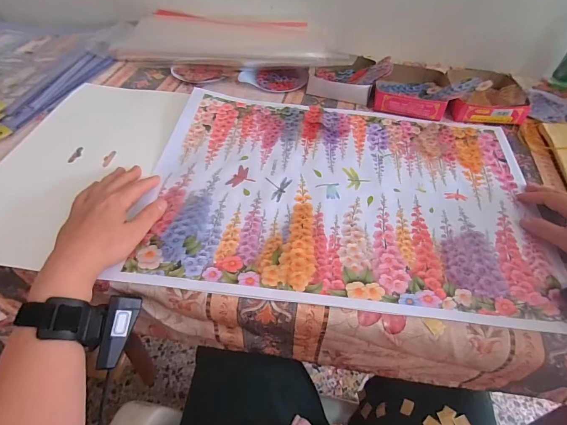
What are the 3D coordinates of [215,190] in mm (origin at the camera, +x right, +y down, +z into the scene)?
(-87, -29, 439)

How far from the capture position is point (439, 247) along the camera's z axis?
385 mm

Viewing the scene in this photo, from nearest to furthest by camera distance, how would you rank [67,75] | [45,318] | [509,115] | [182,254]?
[45,318] → [182,254] → [509,115] → [67,75]

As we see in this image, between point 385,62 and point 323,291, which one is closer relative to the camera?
point 323,291

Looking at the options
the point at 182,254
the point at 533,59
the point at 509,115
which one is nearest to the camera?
the point at 182,254

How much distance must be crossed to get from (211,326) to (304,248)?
0.145 metres

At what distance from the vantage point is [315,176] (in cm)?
45.6

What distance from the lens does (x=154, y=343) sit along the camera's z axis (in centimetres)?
101.3

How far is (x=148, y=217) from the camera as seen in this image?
0.387 meters

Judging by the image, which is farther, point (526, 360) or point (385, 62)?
point (385, 62)

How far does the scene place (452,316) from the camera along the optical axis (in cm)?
33.2

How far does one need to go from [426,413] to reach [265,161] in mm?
414

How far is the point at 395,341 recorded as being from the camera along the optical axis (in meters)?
0.337

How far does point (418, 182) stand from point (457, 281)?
0.156 m

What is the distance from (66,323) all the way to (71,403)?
0.067 meters

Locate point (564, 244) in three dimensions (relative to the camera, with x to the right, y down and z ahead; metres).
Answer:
(0.321, 0.036, 0.364)

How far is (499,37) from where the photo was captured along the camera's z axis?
2.207 ft

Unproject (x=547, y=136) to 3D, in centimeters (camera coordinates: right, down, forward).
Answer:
(42.5, -12.2, 51.7)

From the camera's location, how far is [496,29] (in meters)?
0.669

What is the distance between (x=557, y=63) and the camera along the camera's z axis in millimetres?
646

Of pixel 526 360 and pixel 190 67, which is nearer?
pixel 526 360

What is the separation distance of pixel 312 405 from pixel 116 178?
1.364ft

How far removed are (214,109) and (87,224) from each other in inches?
11.00
